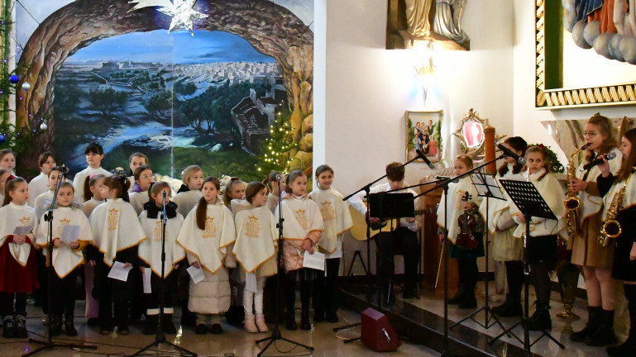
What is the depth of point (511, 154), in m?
5.938
